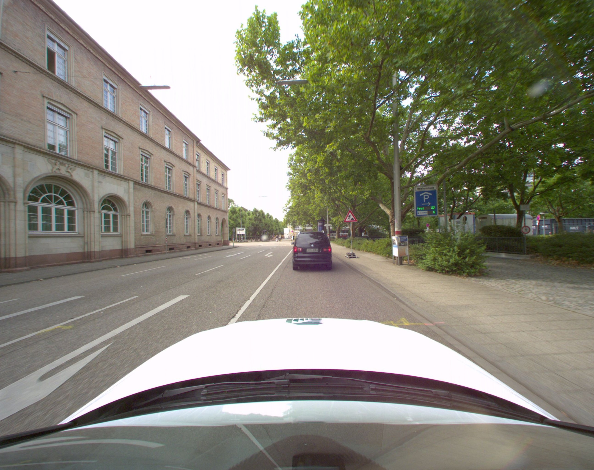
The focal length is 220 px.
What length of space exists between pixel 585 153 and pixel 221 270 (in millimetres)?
18809

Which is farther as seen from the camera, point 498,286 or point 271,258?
point 271,258

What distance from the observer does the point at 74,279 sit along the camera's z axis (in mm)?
8497

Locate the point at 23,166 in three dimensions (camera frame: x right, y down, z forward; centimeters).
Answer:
(-1301, -309, 1042)

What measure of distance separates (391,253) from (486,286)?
639 cm

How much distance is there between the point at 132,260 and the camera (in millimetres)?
14934

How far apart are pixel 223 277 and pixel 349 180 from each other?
275 inches

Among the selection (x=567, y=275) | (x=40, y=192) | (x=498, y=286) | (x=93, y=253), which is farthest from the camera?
(x=93, y=253)

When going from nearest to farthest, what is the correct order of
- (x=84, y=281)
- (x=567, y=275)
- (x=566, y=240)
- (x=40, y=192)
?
1. (x=567, y=275)
2. (x=84, y=281)
3. (x=566, y=240)
4. (x=40, y=192)

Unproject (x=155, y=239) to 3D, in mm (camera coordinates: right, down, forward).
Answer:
(-12902, 492, 19682)

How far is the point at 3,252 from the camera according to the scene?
9876 mm

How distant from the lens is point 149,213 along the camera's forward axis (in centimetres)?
1926

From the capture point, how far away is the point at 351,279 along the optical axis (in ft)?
24.8

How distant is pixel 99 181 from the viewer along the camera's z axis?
47.1 feet

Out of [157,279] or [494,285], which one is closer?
[494,285]

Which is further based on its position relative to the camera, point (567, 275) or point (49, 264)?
point (49, 264)

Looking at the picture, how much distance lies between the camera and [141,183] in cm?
1793

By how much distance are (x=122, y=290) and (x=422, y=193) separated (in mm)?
12713

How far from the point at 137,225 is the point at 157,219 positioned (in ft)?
8.34

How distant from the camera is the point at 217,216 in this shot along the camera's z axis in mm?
34767

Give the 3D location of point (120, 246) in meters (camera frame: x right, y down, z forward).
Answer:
(-13.27, 0.95, 16.33)

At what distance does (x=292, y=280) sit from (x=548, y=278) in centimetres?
769

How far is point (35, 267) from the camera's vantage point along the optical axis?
11.1 m
